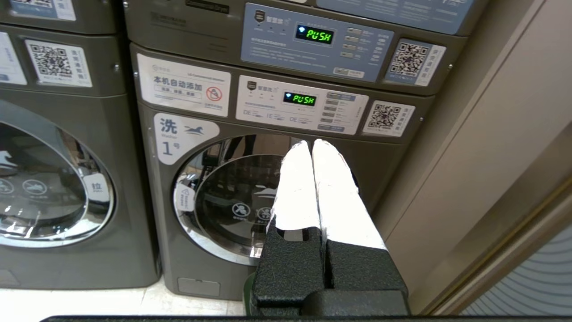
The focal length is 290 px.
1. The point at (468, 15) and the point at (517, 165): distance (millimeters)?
It's about 448 mm.
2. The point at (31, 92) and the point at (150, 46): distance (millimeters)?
It's about 294 mm.
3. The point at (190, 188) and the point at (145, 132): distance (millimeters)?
It's about 190 mm.
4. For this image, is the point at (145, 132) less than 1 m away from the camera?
Yes.
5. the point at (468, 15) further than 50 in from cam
No.
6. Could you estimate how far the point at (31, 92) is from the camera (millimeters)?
It's roughly 610 mm from the lens.
